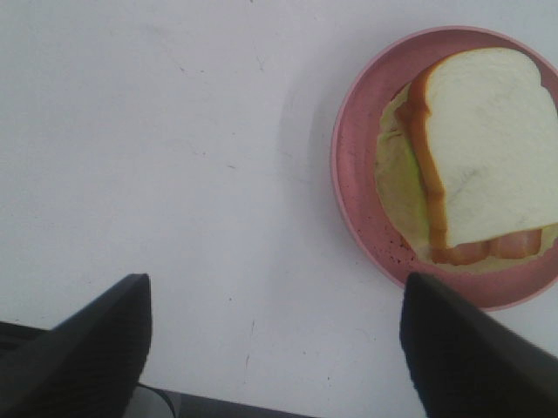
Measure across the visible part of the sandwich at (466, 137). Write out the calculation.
True size ≈ 15.5 cm
Edges: (466, 51), (466, 265)
Size in pixels = 265 - 51 = 214 px
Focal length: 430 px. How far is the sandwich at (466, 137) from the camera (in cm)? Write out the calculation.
Depth = focal length · true size / size in pixels = 430 · 15.5 / 214 = 31.1 cm
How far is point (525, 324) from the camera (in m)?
0.350
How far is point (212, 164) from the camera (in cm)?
33.3
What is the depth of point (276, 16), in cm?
35.3
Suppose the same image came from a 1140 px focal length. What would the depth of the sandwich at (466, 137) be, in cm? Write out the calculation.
Depth = focal length · true size / size in pixels = 1140 · 15.5 / 214 = 82.6 cm
